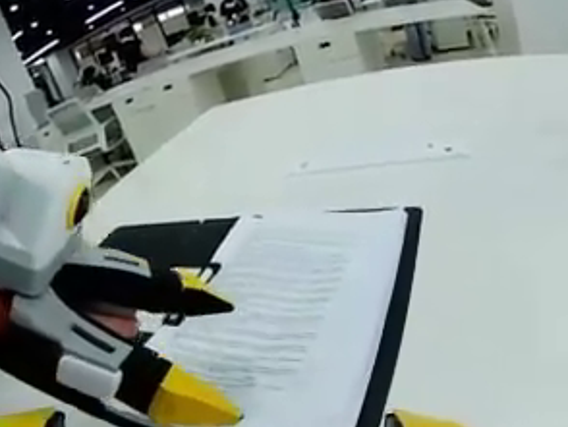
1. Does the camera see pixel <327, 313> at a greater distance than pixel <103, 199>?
no
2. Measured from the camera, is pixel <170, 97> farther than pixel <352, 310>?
yes
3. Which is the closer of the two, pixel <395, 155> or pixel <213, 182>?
pixel <395, 155>
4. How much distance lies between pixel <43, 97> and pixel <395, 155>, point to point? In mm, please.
3946 mm
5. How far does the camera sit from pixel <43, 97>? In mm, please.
3436 mm
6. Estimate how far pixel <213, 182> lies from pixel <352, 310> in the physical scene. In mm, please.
436 mm
